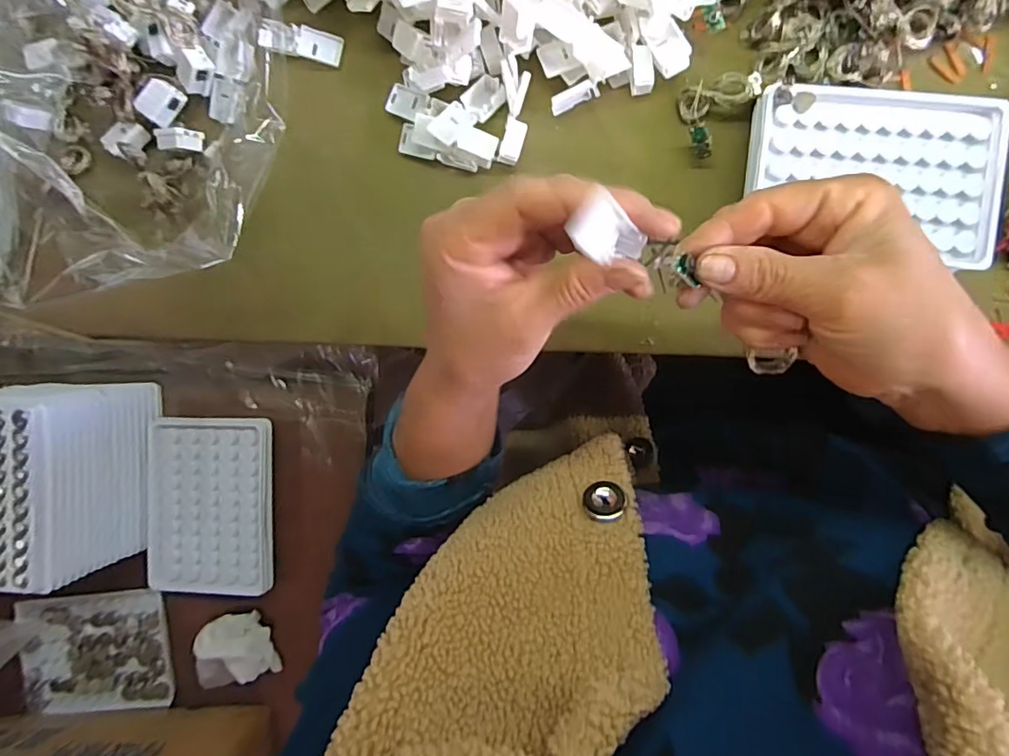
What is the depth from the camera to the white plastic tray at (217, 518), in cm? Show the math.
Edge pixels: (209, 418), (209, 595)
Actual size across the view ≈ 13.4 cm
Size in the image = 595 - 418 = 177 px
Focal length ≈ 540 px
Distance from the camera = focal length × actual size / size in the image = 540 × 13.4 / 177 = 40.9 cm
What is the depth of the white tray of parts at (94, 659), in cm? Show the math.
Edge pixels: (19, 653), (171, 653)
Actual size across the view ≈ 12.0 cm
Size in the image = 171 - 19 = 152 px
Distance from the camera = focal length × actual size / size in the image = 540 × 12.0 / 152 = 42.6 cm
